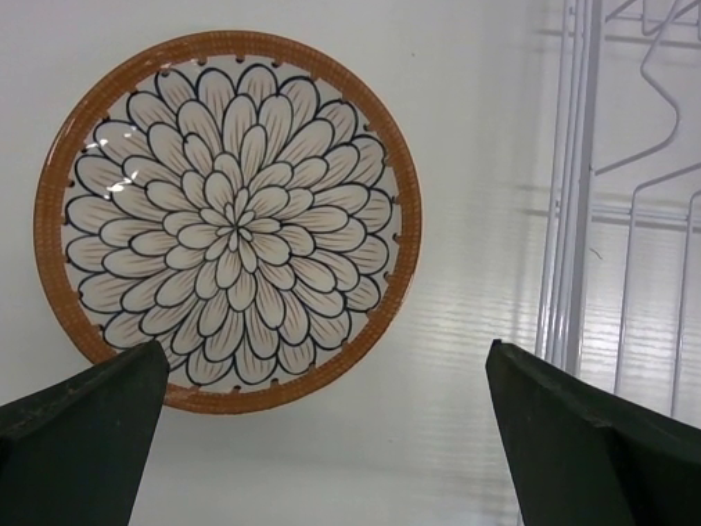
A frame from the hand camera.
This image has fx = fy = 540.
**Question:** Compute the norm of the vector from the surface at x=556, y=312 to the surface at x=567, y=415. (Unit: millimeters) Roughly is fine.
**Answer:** 226 mm

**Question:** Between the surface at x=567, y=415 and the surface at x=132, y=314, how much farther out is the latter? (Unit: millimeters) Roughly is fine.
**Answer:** 205 mm

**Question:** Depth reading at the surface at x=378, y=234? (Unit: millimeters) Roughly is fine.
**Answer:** 299 mm

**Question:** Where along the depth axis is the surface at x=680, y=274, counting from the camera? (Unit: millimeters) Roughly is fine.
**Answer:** 307 mm

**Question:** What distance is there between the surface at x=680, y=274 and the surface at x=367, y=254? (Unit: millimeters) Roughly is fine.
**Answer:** 179 mm

